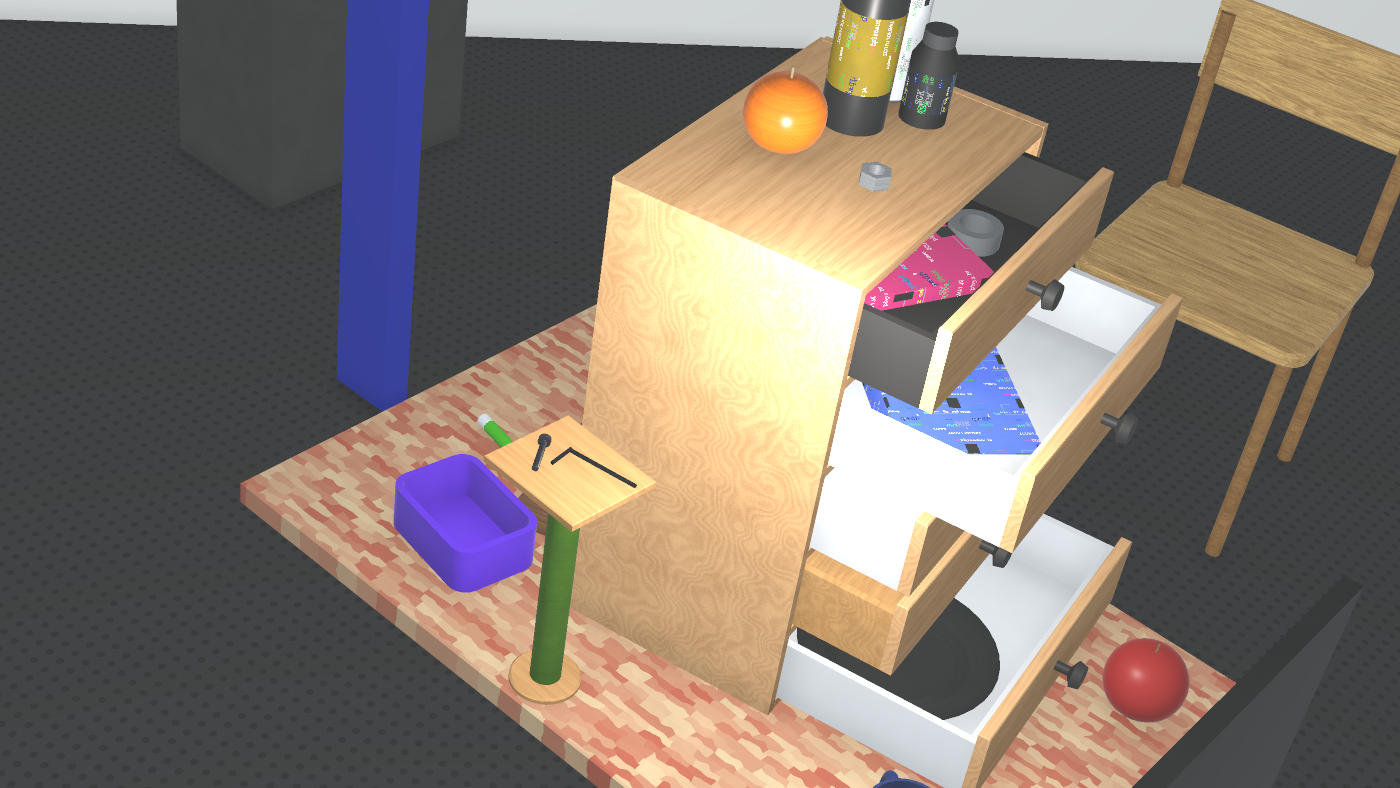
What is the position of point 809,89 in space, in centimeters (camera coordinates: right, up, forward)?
(9.3, 26.0, 165.5)

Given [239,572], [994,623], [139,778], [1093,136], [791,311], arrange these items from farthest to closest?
[1093,136] → [239,572] → [139,778] → [994,623] → [791,311]

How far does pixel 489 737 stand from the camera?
9.737 feet

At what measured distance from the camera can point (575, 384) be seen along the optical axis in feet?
7.18

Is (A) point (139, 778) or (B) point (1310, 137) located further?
(B) point (1310, 137)

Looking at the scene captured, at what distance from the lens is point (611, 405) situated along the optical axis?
174.0 centimetres

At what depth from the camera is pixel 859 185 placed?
1.66m

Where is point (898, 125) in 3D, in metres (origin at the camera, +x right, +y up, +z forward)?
(0.180, 0.244, 1.761)

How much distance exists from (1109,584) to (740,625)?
0.40 m

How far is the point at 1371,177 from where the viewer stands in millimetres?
4841

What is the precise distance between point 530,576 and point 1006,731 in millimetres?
493

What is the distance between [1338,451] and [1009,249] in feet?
7.62

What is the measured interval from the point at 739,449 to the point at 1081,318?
0.39m

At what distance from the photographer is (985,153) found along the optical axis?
1.74 metres

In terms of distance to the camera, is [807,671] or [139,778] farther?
[139,778]

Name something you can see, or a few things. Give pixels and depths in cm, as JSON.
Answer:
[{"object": "nut", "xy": [875, 176], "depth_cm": 165.3}, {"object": "bin", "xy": [464, 522], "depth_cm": 197.4}]

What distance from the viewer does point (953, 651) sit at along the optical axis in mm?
1896

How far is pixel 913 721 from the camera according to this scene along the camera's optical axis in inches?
68.69
